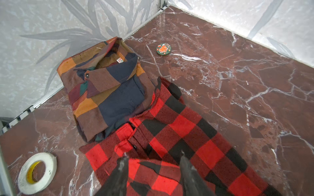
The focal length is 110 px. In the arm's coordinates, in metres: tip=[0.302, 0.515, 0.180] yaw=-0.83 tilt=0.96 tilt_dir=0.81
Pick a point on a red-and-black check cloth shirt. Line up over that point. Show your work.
Red-and-black check cloth shirt: pixel (178, 121)
Spot straight below the gripper: (158, 161)
Error right in the image ~ 0.044 m
Error up in the image ~ 0.068 m
Image right, in the arm's axes = (cos(yaw), sin(yaw)) = (cos(-0.83), sin(-0.83)) = (0.675, -0.738)
Image up, in the arm's axes = (-sin(yaw), cos(yaw)) = (0.738, 0.675)
Move = error right * image right + error up * image up = 0.044 * (0.675, -0.738) + 0.068 * (0.738, 0.675) = (0.080, 0.013) m
New position = tip + move = (0.302, 0.515) + (0.080, 0.013) = (0.382, 0.528) m
Length of the move = sqrt(0.080**2 + 0.013**2) = 0.081 m
Lined up to begin with (within 0.02 m)? 0.081 >= 0.02, so no
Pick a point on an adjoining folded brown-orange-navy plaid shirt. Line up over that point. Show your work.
Adjoining folded brown-orange-navy plaid shirt: pixel (105, 94)
Spot straight below the gripper: (158, 161)
Error right in the image ~ -0.131 m
Error up in the image ~ 0.139 m
Image right, in the arm's axes = (cos(yaw), sin(yaw)) = (cos(-0.83), sin(-0.83)) = (0.675, -0.738)
Image up, in the arm's axes = (-sin(yaw), cos(yaw)) = (0.738, 0.675)
Move = error right * image right + error up * image up = -0.131 * (0.675, -0.738) + 0.139 * (0.738, 0.675) = (0.014, 0.191) m
New position = tip + move = (0.302, 0.515) + (0.014, 0.191) = (0.316, 0.706) m
Length of the move = sqrt(0.014**2 + 0.191**2) = 0.192 m
Lined up to begin with (within 0.02 m)? 0.192 >= 0.02, so no
